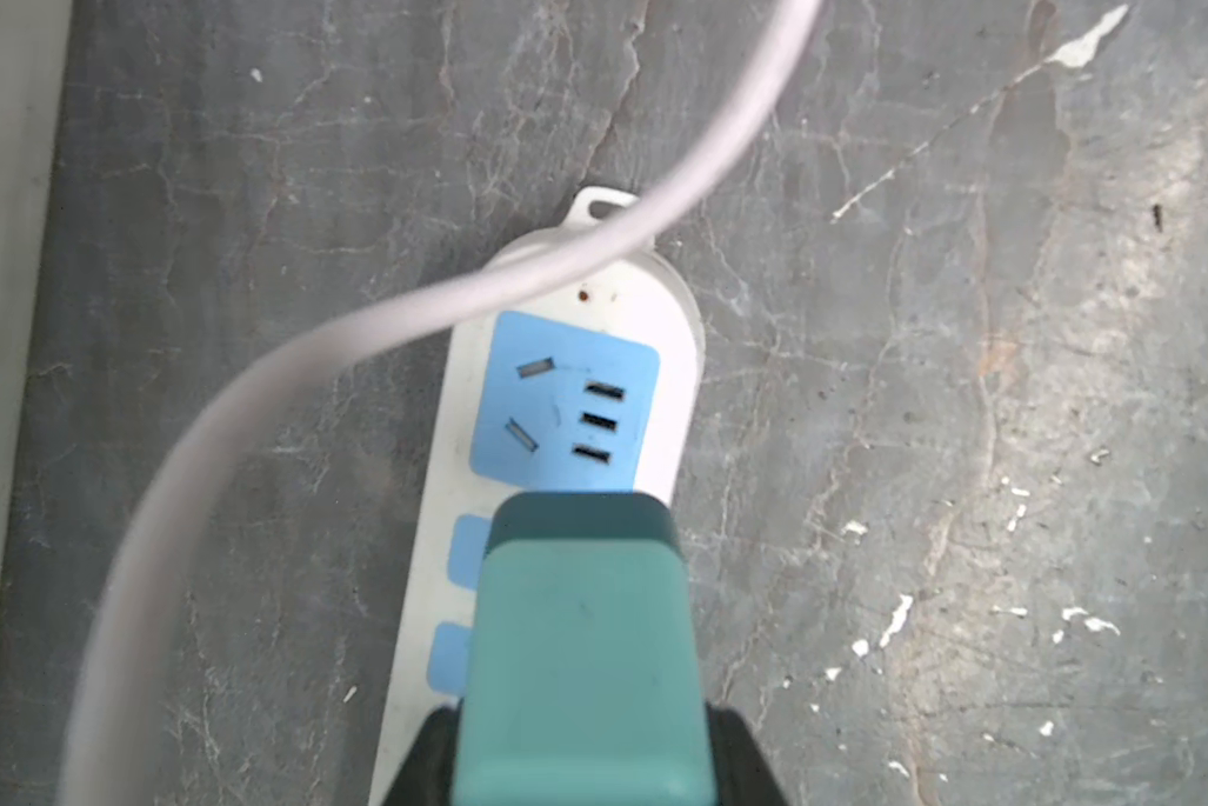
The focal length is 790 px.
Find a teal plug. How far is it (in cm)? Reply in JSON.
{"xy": [584, 760], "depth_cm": 7.2}
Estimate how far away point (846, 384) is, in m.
0.179
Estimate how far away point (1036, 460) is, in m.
0.175
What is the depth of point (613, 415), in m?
0.157
